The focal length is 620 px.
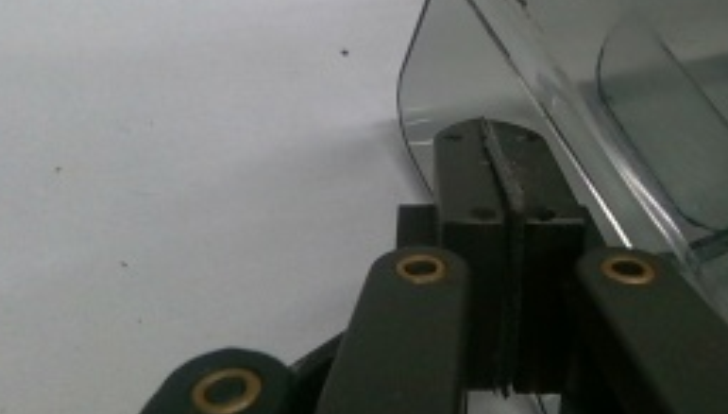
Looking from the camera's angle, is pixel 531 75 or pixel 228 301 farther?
pixel 228 301

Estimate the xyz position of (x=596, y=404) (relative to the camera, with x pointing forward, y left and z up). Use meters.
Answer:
(0.068, -0.026, -0.022)

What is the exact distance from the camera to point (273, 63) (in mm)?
146

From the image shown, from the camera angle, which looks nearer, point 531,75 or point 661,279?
point 661,279

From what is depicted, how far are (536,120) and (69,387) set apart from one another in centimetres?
8.4

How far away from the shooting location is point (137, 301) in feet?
0.367

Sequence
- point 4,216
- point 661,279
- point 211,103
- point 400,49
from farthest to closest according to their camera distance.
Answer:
point 400,49
point 211,103
point 4,216
point 661,279

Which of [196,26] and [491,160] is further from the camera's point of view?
[196,26]

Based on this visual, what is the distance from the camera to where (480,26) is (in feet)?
0.315

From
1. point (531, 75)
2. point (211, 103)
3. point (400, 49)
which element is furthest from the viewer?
point (400, 49)

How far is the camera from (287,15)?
156 millimetres

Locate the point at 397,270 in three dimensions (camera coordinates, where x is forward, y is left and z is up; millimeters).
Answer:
(68, -4, -7)

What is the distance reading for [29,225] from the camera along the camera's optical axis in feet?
0.377

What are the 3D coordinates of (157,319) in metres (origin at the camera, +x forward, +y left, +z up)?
(0.111, 0.035, -0.019)

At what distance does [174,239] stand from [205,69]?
0.142 ft

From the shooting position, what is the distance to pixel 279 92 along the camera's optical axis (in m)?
0.142

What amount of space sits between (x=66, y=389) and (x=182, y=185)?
4.1 centimetres

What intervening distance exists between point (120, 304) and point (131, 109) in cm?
4.3

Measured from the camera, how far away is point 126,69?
137 mm

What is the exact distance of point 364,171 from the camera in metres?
0.136

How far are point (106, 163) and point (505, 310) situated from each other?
0.280ft

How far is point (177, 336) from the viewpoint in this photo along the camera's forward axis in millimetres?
110

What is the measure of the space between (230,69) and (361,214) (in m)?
0.046
